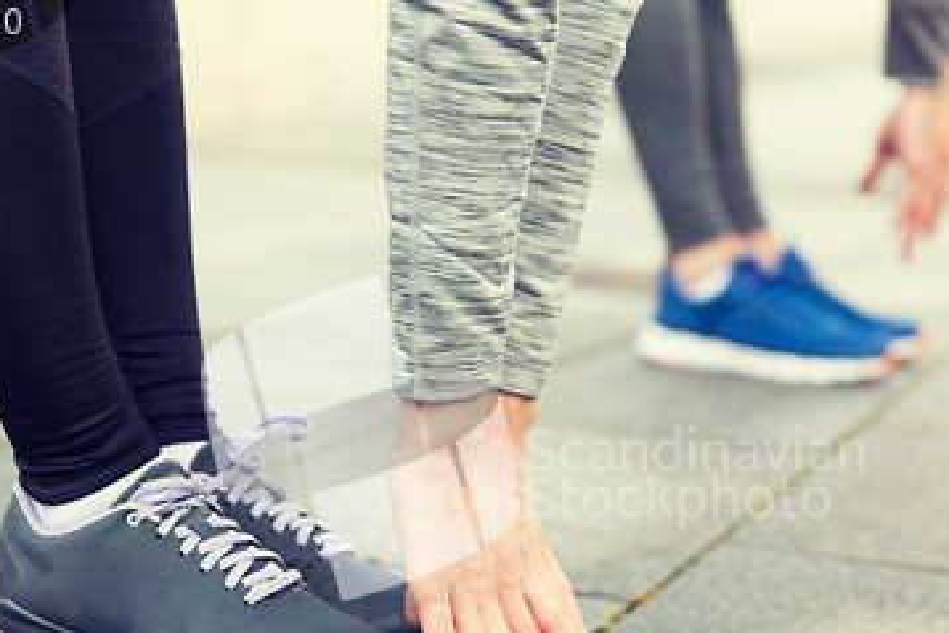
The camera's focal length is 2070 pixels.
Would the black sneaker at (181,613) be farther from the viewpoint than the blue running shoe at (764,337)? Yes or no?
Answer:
No.
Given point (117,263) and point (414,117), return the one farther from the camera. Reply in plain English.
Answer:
That's point (117,263).
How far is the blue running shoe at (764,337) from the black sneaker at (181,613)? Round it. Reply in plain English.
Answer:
That's roughly 1.0 m.
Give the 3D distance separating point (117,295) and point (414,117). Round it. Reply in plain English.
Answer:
~0.3 m
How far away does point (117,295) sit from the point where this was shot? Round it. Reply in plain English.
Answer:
About 1.3 m from the camera.
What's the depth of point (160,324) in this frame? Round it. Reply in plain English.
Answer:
Approximately 1.3 m.
